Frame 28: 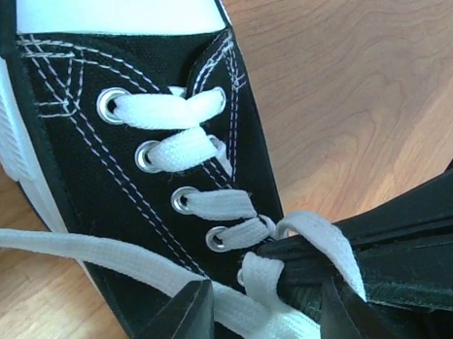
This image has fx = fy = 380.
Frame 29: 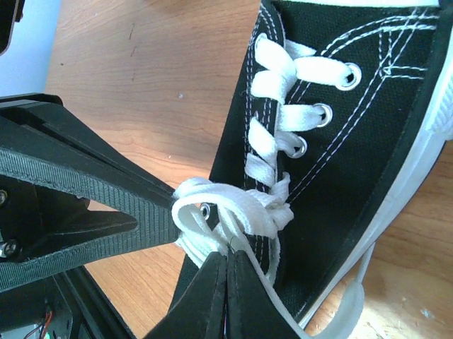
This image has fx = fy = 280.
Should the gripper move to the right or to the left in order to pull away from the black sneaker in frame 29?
left
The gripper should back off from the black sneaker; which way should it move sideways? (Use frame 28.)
right
